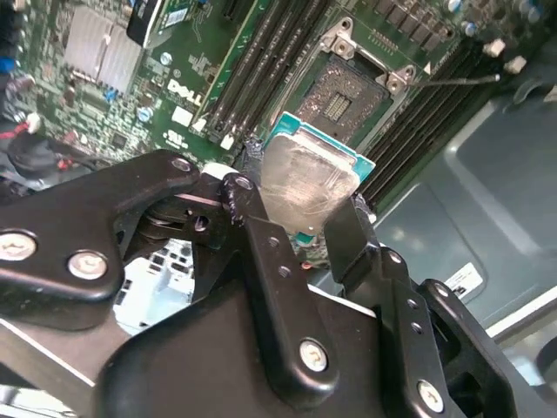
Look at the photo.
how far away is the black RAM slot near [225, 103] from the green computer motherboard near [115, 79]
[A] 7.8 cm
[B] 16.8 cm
A
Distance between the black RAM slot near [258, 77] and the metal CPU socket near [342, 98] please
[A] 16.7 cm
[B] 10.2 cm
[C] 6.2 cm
C
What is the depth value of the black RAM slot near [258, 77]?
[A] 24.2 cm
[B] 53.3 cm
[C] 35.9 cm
A
